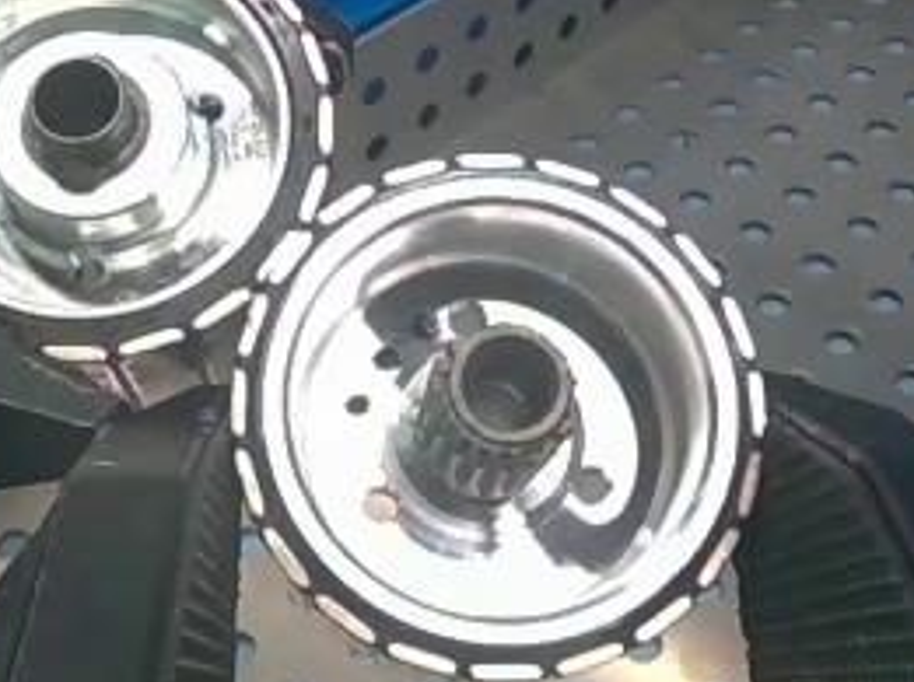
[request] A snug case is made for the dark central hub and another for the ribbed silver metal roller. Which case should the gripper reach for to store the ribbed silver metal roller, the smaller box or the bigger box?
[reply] the bigger box
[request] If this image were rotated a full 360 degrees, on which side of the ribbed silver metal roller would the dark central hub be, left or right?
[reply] left
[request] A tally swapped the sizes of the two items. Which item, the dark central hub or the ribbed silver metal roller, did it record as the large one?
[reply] the dark central hub
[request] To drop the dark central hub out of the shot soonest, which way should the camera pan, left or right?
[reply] right
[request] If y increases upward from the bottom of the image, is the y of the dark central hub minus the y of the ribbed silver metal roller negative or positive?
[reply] positive
